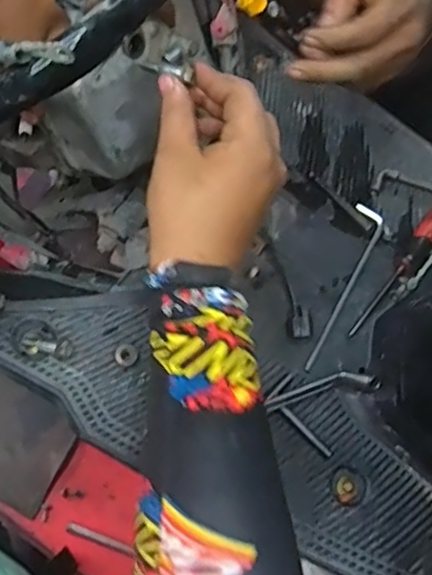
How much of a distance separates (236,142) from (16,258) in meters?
0.180

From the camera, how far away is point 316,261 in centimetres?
52.8

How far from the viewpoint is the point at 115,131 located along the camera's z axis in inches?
16.91

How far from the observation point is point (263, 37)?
22.79 inches

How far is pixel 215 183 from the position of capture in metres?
0.351

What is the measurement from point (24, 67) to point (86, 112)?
0.280 ft

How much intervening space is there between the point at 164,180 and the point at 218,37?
24.1 centimetres

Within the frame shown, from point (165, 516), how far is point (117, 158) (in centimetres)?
25.3

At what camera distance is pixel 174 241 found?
358 mm

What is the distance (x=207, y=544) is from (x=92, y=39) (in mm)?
283

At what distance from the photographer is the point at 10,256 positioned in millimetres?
418

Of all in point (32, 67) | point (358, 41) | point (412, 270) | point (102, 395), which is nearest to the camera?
point (32, 67)

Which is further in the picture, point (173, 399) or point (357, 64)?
point (357, 64)

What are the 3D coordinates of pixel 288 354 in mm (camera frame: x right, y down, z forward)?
(60, 55, 499)

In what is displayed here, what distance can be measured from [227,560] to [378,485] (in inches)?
7.70

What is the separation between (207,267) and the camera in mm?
357

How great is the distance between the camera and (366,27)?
0.403 metres

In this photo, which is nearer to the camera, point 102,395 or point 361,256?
point 102,395

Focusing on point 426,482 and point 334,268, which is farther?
point 334,268

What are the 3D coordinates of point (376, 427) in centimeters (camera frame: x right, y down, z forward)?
(12.7, 11.1, 48.2)

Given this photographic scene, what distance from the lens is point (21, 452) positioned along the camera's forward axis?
72.1 cm

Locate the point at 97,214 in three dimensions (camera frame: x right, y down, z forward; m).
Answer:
(-0.115, -0.072, 0.579)

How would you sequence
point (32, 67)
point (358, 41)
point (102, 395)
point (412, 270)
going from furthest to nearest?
point (412, 270) > point (102, 395) > point (358, 41) > point (32, 67)
